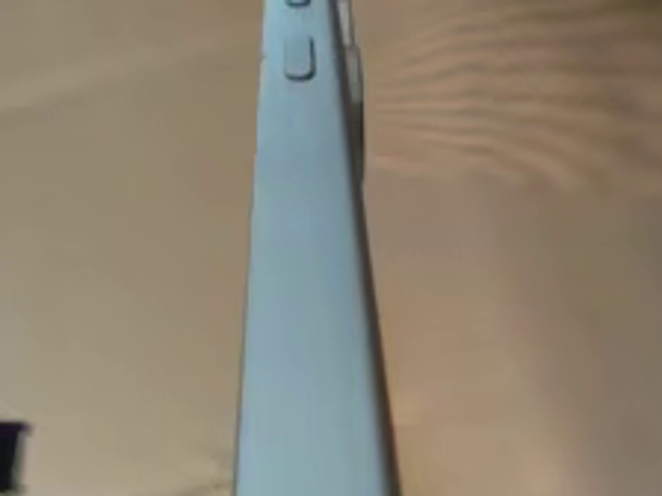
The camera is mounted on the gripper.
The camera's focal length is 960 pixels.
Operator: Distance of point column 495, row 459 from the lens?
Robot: 63.3 cm.
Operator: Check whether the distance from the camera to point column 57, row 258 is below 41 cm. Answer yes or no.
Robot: No.
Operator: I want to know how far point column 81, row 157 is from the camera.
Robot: 80.7 cm.
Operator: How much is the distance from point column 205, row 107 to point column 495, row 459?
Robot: 38.4 cm.
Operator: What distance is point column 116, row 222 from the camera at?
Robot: 82.2 cm.
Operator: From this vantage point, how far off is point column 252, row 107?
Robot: 82.6 cm.
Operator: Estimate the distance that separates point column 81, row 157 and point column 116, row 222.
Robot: 6.3 cm.
